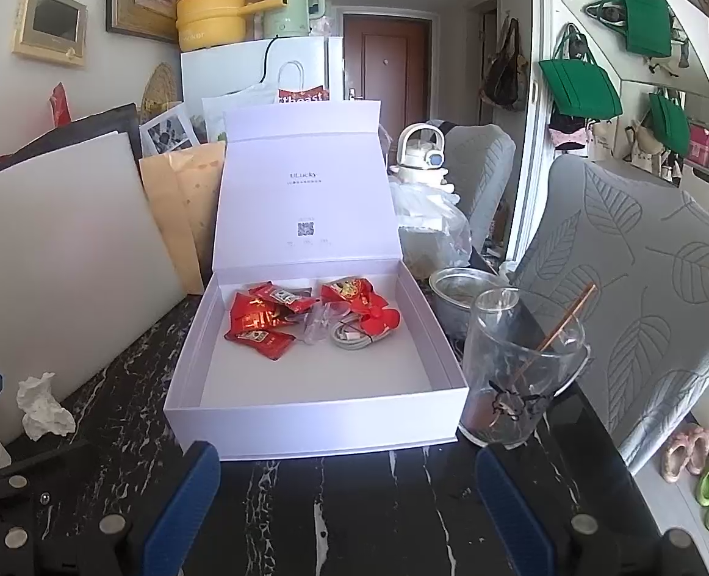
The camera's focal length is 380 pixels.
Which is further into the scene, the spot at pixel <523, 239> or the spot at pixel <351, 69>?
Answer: spot at pixel <351, 69>
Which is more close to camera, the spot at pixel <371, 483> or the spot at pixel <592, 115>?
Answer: spot at pixel <371, 483>
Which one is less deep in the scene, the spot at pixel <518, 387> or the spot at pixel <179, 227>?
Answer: spot at pixel <518, 387>
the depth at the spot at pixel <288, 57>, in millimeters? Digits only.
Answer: 1004
